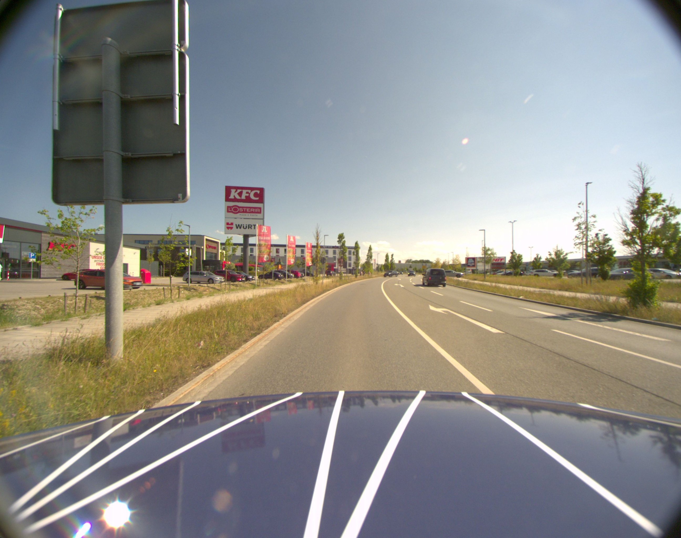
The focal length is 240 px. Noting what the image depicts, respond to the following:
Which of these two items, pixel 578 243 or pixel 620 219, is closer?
pixel 620 219

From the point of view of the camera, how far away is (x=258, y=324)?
697cm

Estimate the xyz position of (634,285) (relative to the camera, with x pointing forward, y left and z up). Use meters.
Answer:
(8.97, -10.98, -0.51)

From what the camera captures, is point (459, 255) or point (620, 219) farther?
point (459, 255)

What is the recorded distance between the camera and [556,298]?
1271cm

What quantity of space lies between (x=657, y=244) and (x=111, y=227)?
50.8 ft

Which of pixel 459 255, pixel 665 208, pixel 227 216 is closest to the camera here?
pixel 665 208

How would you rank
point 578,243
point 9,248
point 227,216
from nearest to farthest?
1. point 578,243
2. point 9,248
3. point 227,216

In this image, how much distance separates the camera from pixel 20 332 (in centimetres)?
573

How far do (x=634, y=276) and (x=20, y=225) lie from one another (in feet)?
159

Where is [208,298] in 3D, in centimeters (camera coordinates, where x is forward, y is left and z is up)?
(1277, 714, -143)

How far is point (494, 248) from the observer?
37123 mm

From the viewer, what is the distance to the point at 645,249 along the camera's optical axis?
28.4 ft

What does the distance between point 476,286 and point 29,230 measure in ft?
154

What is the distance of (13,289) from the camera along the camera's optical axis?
669 inches

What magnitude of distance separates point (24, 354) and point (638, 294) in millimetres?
17399

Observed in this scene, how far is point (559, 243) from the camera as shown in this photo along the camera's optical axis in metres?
29.6

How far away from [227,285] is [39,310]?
16.2m

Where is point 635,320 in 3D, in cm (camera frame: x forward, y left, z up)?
(794, -975, -160)

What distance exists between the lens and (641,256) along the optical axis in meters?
8.71

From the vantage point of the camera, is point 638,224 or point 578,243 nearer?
point 638,224

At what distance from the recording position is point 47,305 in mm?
12104

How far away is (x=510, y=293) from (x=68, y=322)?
2093 cm
